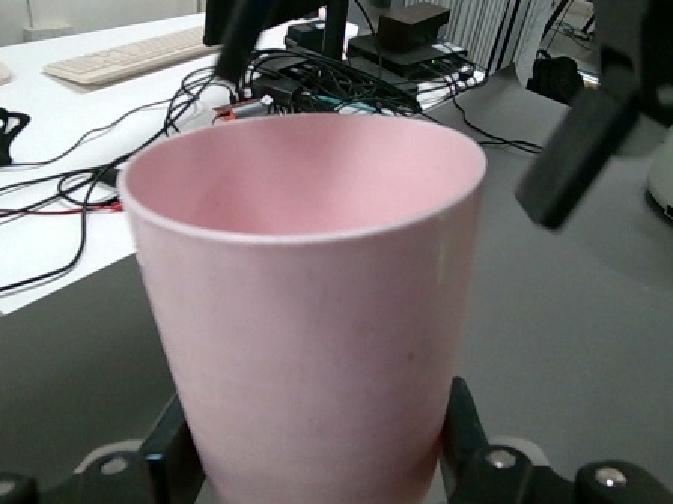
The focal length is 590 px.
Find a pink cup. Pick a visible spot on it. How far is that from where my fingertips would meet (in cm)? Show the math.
Where the fingertips would meet: pixel (326, 431), depth: about 16.4 cm
Pink cup: pixel (306, 241), depth: about 8.3 cm
Ahead = object depth - fingertip depth = 8.3 - 16.4 = -8.1 cm
Right of the fingertips: about 0.2 cm
Down from the fingertips: about -5.8 cm
Distance = sqrt(ahead^2 + right^2 + down^2) = sqrt((-8.1)^2 + 0.2^2 + (-5.8)^2) = 10.0 cm
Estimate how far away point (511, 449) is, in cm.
11.6
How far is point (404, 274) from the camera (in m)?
0.091
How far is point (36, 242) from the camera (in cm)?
69.6
